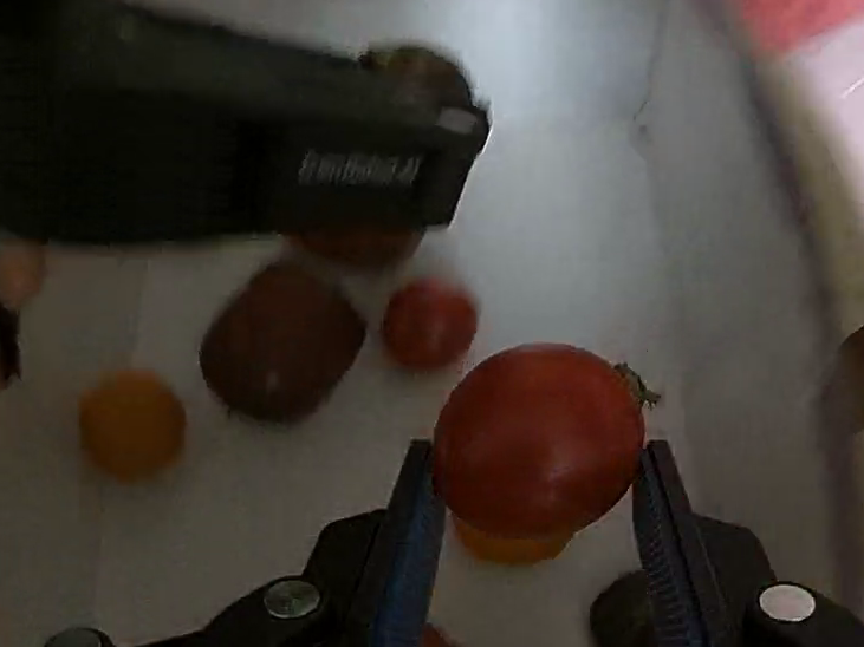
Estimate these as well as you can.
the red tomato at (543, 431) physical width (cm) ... 3.4
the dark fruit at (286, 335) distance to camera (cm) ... 24.1
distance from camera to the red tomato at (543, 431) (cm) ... 10.9
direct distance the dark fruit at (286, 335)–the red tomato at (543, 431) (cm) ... 15.8
